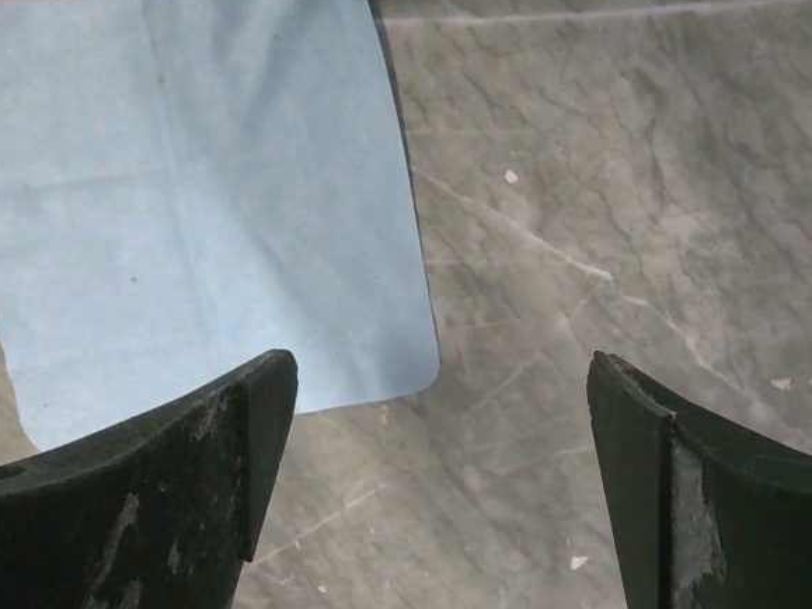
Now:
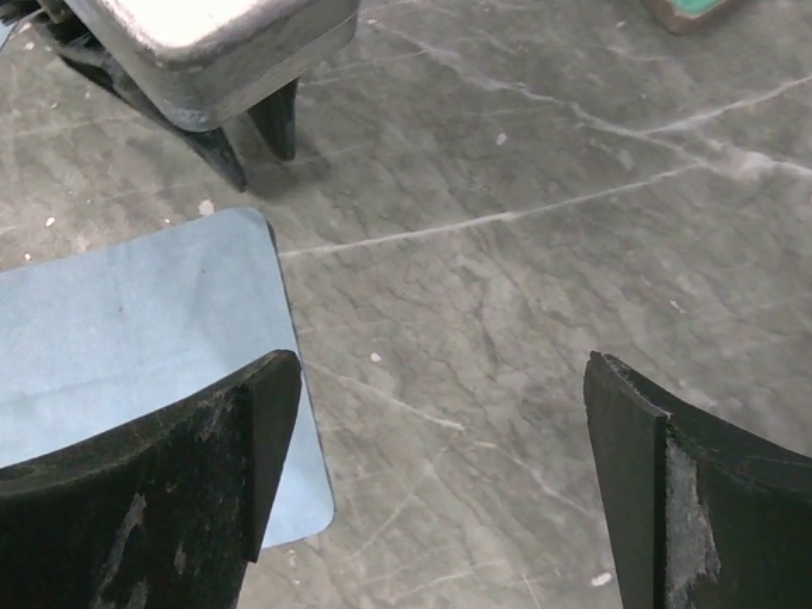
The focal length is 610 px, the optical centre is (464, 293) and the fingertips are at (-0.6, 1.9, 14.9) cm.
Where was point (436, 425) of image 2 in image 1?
[579, 271]
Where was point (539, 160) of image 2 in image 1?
out of view
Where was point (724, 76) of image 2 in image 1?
out of view
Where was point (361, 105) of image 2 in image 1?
out of view
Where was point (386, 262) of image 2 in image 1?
[537, 50]
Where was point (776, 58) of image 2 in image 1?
out of view
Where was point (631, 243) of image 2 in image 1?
out of view
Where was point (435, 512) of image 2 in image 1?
[564, 376]
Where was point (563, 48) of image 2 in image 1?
out of view
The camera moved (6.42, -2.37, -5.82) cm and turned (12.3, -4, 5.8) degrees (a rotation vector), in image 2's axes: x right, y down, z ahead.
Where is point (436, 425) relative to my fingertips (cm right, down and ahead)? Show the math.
Same point in image 1: (579, 271)
Lens distortion: small
Without the rotation = (579, 271) rotated by (-12.3, 4, -5.8) degrees = (630, 389)
Disparity in x = 630 - 436 = 194 px
Pixels from centre = 630 - 464 = 166 px
Depth = (focal length × move right - pixels from centre × move ahead) / disparity = (610 × 6.42 - 166 × (-5.82)) / 194 = (3916.2 - (-966.12)) / 194 = 4882.32 / 194 = 25.2 cm
Right of the camera = (x - centre x) × depth / focal length = (436 - 464) × 25.2 / 610 = -1.2 cm
Down from the camera = (y - centre y) × depth / focal length = (425 - 293) × 25.2 / 610 = 5.5 cm
From the fingertips = (right, down, depth) - fingertips = (-1.2, 5.5, 25.2) - (-0.6, 1.9, 14.9) = (-0.6, 3.6, 10.3) cm
Between the fingers? no
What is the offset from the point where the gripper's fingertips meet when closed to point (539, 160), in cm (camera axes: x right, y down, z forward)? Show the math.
Same point in image 1: out of view, so can't triangulate
Depth by eye ≈ 26.5 cm
Right of the camera = (x - centre x) × depth / focal length = (539 - 464) × 26.5 / 610 = 3.3 cm
Down from the camera = (y - centre y) × depth / focal length = (160 - 293) × 26.5 / 610 = -5.8 cm
From the fingertips = (right, down, depth) - fingertips = (3.3, -5.8, 26.5) - (-0.6, 1.9, 14.9) = (3.9, -7.7, 11.6) cm
Between the fingers? no
